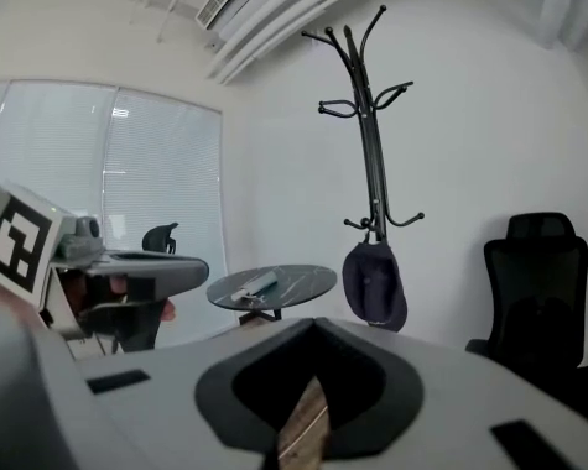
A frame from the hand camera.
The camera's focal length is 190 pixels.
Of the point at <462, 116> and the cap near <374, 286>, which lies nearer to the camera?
The cap near <374, 286>.
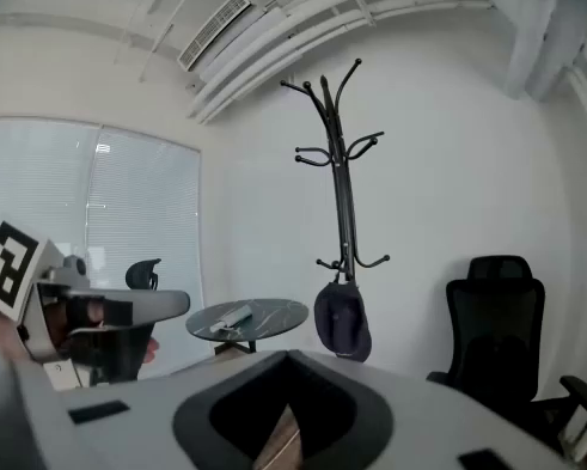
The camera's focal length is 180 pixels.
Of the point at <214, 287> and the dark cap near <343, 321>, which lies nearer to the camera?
The dark cap near <343, 321>.
